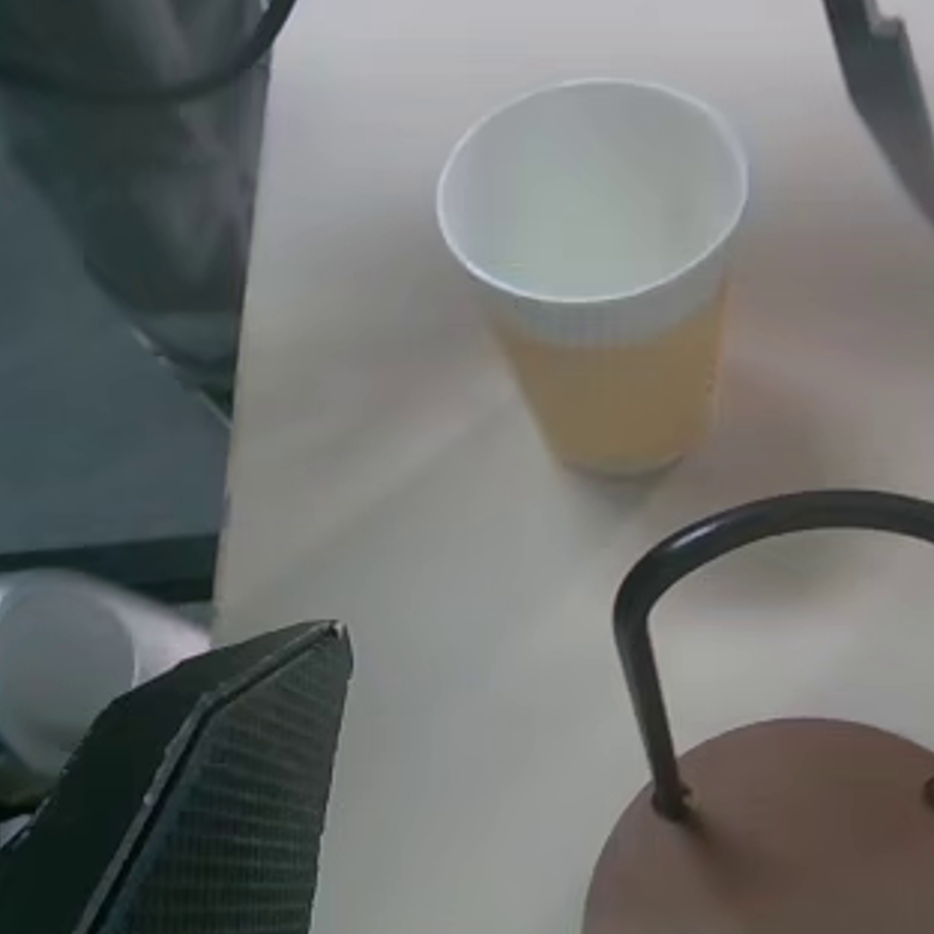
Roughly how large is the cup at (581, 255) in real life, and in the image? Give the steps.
Real size: about 9.4 cm
Opposite edges: (551, 446), (610, 82)
Size in pixels = sqrt((610 - 551)^2 + (446 - 82)^2) = 369 px
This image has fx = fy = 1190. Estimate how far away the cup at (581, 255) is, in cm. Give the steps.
Depth = focal length * real size / size in pixels = 1190 * 9.4 / 369 = 30.3 cm
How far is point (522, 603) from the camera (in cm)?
31.9
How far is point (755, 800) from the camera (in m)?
0.281
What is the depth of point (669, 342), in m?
0.280
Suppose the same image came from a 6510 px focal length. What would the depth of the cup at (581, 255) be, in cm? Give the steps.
Depth = focal length * real size / size in pixels = 6510 * 9.4 / 369 = 165.8 cm
